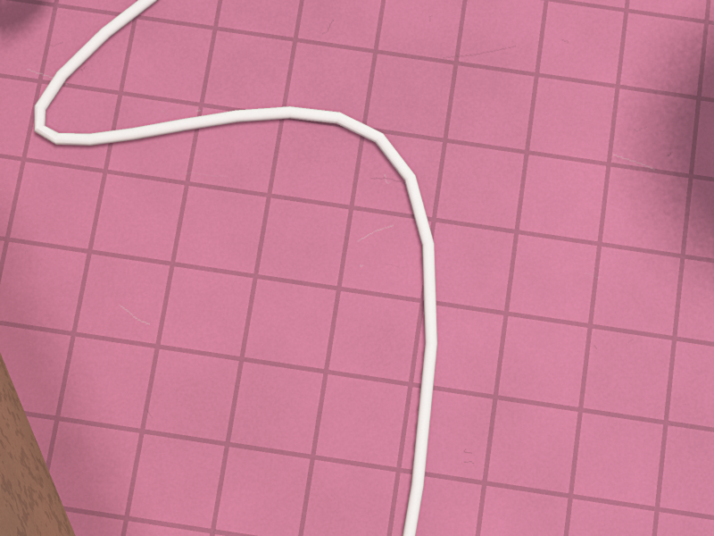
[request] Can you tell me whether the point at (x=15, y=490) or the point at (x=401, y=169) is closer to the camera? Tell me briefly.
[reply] The point at (x=15, y=490), it seems.
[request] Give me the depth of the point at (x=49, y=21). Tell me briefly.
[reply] Somewhere near 0.35 meters.
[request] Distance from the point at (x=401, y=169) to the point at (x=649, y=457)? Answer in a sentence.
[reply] It's about 0.10 meters.
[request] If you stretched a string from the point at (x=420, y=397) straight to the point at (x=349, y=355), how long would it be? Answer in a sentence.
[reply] My estimate is 0.02 meters.
